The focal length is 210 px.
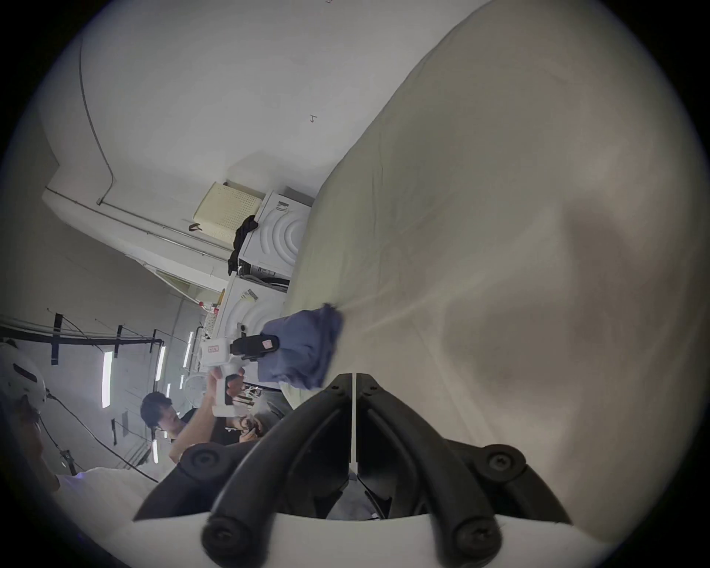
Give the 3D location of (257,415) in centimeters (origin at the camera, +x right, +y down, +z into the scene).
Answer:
(-48.1, 64.5, 83.4)

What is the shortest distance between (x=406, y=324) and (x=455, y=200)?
0.443 ft

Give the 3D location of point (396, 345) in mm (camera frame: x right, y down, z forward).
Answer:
(42, 62, 206)

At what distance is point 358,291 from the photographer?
0.322 m

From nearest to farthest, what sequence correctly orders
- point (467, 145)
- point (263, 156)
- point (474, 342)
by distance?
1. point (474, 342)
2. point (467, 145)
3. point (263, 156)

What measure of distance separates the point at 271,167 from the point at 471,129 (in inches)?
56.73

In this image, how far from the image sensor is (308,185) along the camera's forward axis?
139.7 centimetres

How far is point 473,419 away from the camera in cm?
10.6

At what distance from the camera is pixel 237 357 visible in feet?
1.387

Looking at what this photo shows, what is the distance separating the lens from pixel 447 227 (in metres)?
0.188

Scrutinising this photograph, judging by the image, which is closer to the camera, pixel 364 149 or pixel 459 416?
pixel 459 416

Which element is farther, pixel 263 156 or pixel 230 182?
pixel 230 182

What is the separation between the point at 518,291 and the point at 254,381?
120.6cm

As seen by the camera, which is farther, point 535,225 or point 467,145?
point 467,145

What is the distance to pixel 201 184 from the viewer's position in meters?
1.436

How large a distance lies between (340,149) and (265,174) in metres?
0.629

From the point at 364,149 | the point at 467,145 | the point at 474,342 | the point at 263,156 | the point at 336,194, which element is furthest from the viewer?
the point at 263,156

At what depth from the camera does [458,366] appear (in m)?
0.134

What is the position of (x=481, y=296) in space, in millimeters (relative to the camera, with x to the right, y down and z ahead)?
(93, 9, 136)

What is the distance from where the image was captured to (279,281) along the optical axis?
4.166 ft

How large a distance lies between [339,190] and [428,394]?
0.722m

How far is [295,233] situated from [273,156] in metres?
0.554

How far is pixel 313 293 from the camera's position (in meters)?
0.569
